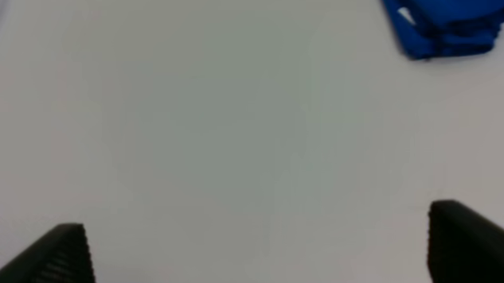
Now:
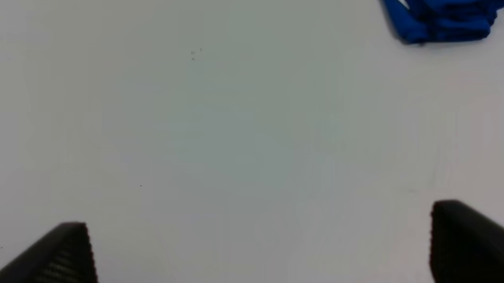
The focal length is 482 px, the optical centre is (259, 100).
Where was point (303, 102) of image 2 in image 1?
[315, 120]
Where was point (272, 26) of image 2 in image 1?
[284, 46]
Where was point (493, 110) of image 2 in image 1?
[496, 124]
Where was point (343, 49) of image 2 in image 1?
[352, 67]
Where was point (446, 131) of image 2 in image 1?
[451, 145]
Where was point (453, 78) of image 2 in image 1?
[458, 92]
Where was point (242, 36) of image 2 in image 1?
[255, 56]
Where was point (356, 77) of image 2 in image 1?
[364, 94]
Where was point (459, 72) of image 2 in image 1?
[463, 86]
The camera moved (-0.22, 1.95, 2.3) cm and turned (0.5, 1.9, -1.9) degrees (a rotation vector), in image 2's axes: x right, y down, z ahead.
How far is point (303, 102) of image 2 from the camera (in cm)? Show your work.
Match in image 1: (315, 120)
Lens distortion: small
Corrected for the turn = (315, 120) rotated by (-0.5, -1.9, 1.9) degrees = (298, 126)
Shift in y = 126 - 102 = 24 px
Pixels from centre = 126 - 100 = 26 px
Depth = (focal length × move down - pixels from centre × move ahead) / shift = (482 × 1.95 - 26 × 2.3) / 24 = (939.9 - 59.8) / 24 = 880.1 / 24 = 36.7 cm
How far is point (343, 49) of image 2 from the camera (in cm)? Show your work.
Match in image 1: (352, 67)
Lens distortion: small
Corrected for the turn = (352, 67) rotated by (-0.5, -1.9, 1.9) degrees = (336, 74)
Shift in y = 74 - 49 = 25 px
Pixels from centre = 74 - 100 = -26 px
Depth = (focal length × move down - pixels from centre × move ahead) / shift = (482 × 1.95 - (-26) × 2.3) / 25 = (939.9 - (-59.8)) / 25 = 999.7 / 25 = 40.0 cm
